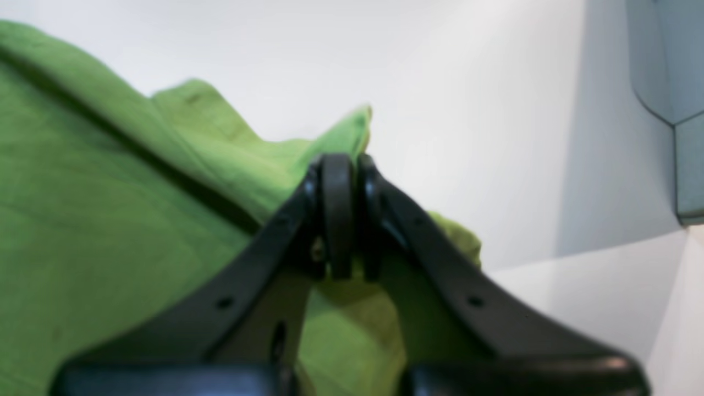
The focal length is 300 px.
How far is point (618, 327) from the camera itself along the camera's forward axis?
229 millimetres

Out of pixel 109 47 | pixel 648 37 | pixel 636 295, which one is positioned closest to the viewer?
pixel 109 47

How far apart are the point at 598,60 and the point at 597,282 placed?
22.8 cm

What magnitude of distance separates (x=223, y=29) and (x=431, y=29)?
168mm

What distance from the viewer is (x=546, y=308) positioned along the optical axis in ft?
0.712

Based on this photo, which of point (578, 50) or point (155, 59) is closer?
point (155, 59)

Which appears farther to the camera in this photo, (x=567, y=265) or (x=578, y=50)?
(x=578, y=50)

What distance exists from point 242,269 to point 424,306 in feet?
0.138

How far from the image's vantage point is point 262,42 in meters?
0.214

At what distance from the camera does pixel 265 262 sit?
7.0cm

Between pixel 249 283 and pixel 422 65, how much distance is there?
235 mm

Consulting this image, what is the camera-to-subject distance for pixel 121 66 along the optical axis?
0.185m

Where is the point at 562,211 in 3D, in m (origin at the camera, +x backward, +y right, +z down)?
(-0.244, 0.170, 0.011)

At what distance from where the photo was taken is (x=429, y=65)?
0.812 ft

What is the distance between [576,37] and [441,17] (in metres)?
0.159

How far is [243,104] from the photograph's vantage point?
199mm

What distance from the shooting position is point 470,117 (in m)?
0.244

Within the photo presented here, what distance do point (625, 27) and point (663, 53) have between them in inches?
2.24

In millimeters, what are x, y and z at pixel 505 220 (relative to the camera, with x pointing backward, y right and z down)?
(-228, 116, 17)

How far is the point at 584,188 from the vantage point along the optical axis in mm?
257

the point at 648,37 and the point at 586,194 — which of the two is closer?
the point at 586,194

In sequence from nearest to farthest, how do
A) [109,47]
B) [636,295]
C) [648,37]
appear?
[109,47]
[636,295]
[648,37]

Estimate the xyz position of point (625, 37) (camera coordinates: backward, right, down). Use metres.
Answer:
(-0.330, 0.303, -0.179)
